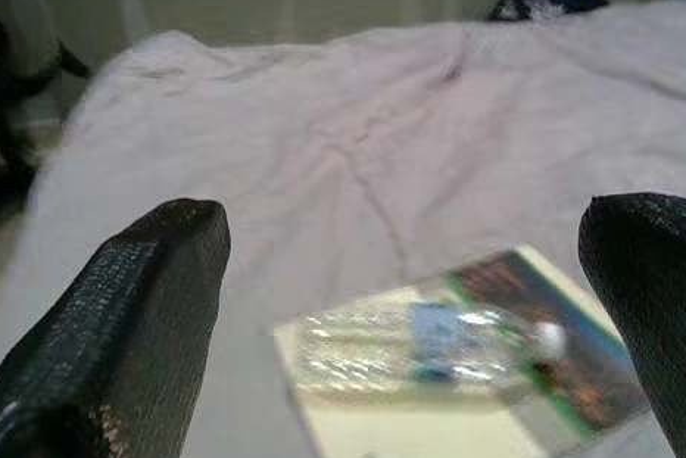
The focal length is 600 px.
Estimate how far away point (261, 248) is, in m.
0.630
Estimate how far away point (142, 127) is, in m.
0.887
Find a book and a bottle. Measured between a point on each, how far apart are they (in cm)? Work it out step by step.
Book: pixel (465, 407), depth ≈ 45.6 cm
Bottle: pixel (414, 345), depth ≈ 48.7 cm
Difference in the image plane ≈ 5.4 cm
Depth difference = 48.7 - 45.6 = 3.1 cm
Distance = √(difference in the image plane² + depth difference²) = √(5.4² + 3.1²) = 6.2 cm
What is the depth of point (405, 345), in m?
0.505
